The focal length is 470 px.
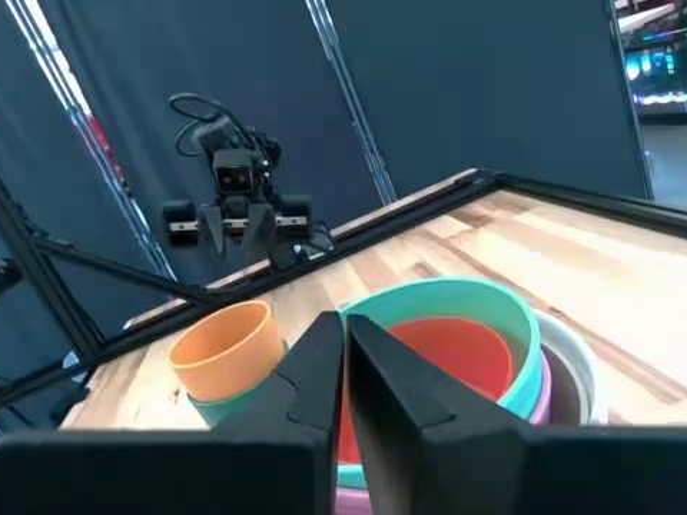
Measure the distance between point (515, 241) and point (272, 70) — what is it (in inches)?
45.79

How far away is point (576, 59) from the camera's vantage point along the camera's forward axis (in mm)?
1583

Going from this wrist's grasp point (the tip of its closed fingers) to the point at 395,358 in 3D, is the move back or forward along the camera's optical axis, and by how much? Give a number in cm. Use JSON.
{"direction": "back", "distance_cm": 2.8}

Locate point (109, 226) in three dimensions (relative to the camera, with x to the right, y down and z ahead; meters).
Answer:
(-0.832, -0.110, 1.585)

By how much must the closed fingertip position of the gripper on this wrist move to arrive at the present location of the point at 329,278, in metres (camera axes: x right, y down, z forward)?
(-0.022, 0.013, 0.598)

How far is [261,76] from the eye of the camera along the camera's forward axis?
1491mm

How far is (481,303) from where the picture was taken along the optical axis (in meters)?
0.28

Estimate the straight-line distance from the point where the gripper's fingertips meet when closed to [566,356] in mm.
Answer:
186

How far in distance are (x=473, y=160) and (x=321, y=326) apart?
1.66 m

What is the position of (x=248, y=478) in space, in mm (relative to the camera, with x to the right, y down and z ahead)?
(-7, 17, 35)

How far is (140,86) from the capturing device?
1.45 meters

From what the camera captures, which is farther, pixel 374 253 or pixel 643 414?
pixel 374 253

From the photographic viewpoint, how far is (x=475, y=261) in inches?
22.60

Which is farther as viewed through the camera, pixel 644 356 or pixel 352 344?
pixel 644 356

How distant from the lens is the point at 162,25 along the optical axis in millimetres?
1408

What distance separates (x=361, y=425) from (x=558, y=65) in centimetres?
177.3

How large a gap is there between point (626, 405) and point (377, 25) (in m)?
1.44

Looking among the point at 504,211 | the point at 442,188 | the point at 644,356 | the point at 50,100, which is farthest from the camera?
the point at 50,100

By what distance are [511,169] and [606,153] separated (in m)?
0.33

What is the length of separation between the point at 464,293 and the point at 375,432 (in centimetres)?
20.9

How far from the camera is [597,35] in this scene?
1.57 metres

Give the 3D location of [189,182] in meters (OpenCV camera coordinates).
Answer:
(-0.532, -0.260, 1.569)

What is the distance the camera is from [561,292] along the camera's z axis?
0.45 metres

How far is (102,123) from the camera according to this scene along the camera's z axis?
4.847 ft

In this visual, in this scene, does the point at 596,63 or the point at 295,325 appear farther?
the point at 596,63

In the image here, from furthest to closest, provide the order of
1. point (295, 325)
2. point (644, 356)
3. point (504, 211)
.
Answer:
point (504, 211)
point (295, 325)
point (644, 356)

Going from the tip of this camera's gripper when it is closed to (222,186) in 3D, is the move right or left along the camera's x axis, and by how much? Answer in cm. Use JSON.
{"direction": "left", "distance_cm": 14.9}
